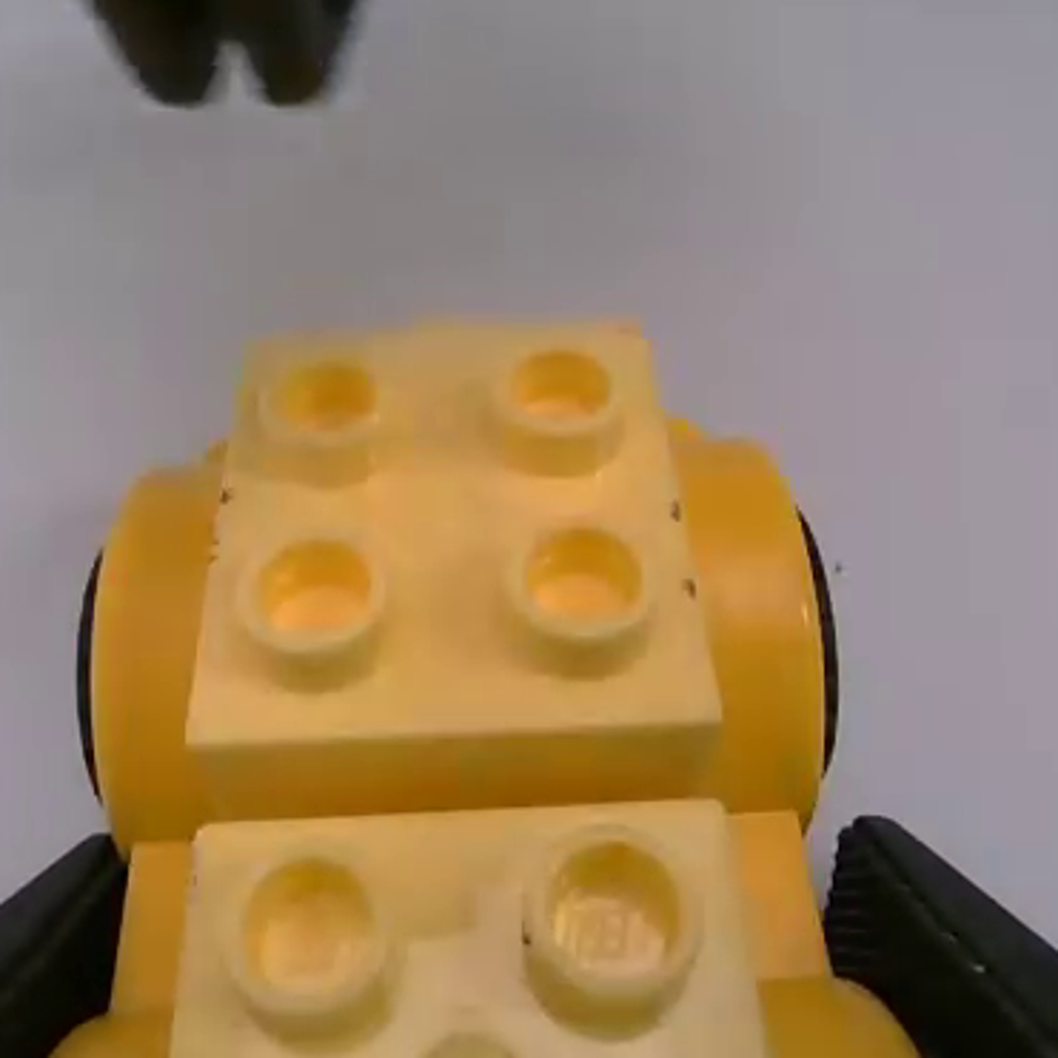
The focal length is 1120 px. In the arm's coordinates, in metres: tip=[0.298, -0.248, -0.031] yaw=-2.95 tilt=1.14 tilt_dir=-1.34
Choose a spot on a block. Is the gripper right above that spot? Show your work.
Block: at (500, 982)
Going straight down, the gripper lands at: (489, 890)
Offset right in the picture: about 0.003 m
Offset up in the picture: about -0.015 m
Picture right, in the arm's axes = (cos(yaw), sin(yaw)) = (cos(-2.95), sin(-2.95)) = (-0.982, -0.190)
Picture up, in the arm's axes = (-sin(yaw), cos(yaw)) = (0.190, -0.982)
Move = offset right * picture right + offset up * picture up = 0.003 * (-0.982, -0.190) + (-0.015) * (0.190, -0.982) = (-0.006, 0.014) m
Goal = tip + move = (0.298, -0.248) + (-0.006, 0.014) = (0.292, -0.234) m
Distance to move = sqrt((-0.006)^2 + 0.014^2) = 0.015 m
Lined up (within 0.02 m)? 0.015 < 0.02, so yes
